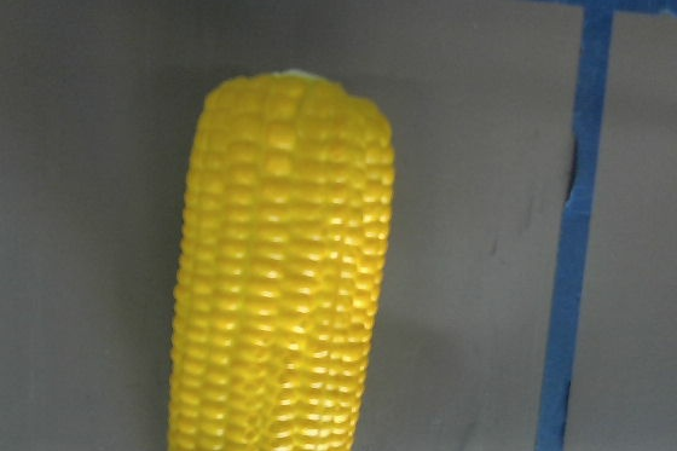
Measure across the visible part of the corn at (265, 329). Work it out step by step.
Actual size ≈ 4.8 cm
Edge pixels: (175, 320), (369, 340)
Apparent size = sqrt((369 - 175)^2 + (340 - 320)^2) = 195 px
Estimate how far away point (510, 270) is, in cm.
17.8
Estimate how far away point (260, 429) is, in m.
0.128
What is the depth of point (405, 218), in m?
0.172
